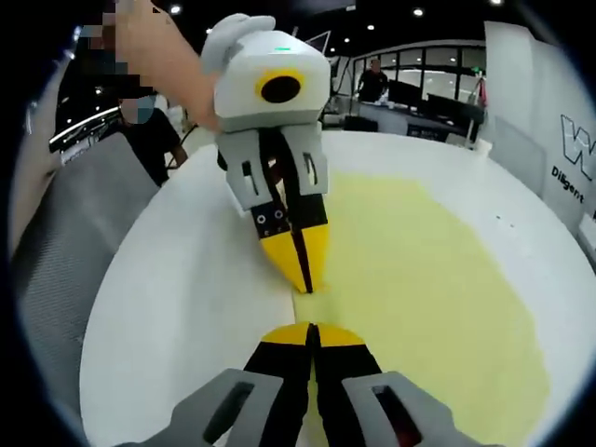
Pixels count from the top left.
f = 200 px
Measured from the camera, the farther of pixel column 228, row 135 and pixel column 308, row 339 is pixel column 228, row 135.
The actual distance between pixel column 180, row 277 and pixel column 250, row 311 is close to 77 millimeters.
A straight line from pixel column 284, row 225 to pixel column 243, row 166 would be 53 millimeters long.
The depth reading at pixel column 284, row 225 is 135 millimeters.
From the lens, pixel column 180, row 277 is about 147 millimeters away.
